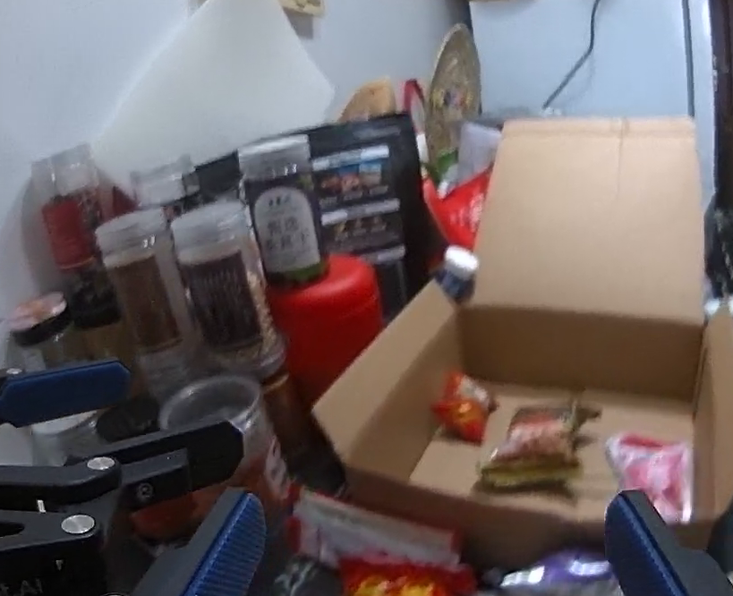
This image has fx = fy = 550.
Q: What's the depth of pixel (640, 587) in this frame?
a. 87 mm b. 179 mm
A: a
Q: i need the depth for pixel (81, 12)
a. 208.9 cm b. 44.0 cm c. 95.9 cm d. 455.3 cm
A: b
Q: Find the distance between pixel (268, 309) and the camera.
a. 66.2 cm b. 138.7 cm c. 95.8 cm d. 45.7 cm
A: d
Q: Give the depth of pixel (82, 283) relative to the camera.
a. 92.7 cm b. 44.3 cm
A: b
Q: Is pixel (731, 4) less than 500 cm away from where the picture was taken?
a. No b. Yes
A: b
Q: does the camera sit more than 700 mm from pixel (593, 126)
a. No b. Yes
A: a
